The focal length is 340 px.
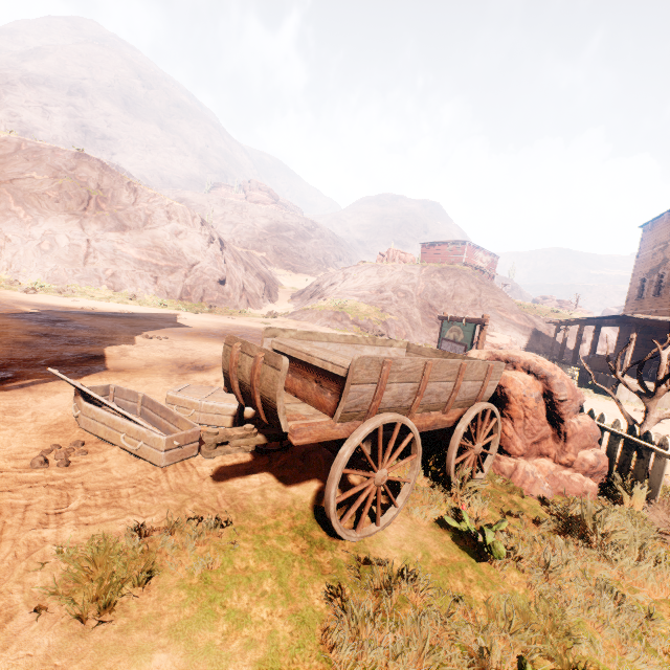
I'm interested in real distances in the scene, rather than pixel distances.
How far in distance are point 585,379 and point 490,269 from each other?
3855cm

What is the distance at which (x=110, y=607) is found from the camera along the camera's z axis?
1.98m

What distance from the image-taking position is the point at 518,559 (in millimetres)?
3002

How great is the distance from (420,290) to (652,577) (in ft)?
99.5

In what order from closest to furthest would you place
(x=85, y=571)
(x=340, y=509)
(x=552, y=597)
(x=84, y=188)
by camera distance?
(x=85, y=571) → (x=552, y=597) → (x=340, y=509) → (x=84, y=188)

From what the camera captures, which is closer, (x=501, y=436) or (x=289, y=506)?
(x=289, y=506)

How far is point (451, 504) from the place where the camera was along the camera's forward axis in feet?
12.2

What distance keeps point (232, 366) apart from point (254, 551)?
151 cm

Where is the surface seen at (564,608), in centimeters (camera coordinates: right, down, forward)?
(172, 205, 250)

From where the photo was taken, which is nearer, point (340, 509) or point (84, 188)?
point (340, 509)

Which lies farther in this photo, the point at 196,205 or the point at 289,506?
the point at 196,205

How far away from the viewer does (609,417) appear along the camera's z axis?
1061 cm

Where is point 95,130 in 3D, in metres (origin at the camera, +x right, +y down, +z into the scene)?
(-55.12, -47.16, 77.19)

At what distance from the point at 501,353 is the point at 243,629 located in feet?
14.5

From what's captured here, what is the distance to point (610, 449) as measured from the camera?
5090 millimetres

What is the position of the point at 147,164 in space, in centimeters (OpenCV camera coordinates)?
(-4459, -4037, 7950)

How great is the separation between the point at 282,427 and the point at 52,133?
325 ft

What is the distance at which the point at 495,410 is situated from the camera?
4.26 meters

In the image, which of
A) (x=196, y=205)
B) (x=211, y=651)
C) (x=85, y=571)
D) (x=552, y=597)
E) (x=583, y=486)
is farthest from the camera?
(x=196, y=205)

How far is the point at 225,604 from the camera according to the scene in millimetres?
2148

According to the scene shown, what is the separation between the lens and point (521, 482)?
4.36 meters

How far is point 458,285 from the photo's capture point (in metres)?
32.5

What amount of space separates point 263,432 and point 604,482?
199 inches
